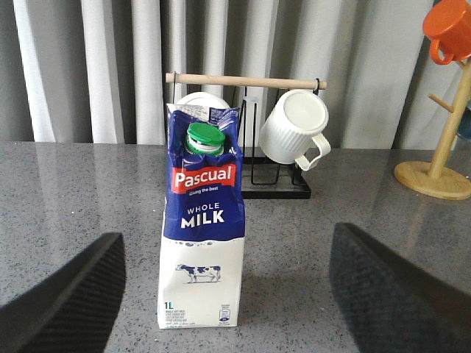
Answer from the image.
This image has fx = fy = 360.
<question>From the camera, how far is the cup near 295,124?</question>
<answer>498 millimeters</answer>
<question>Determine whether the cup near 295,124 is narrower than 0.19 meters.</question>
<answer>yep</answer>
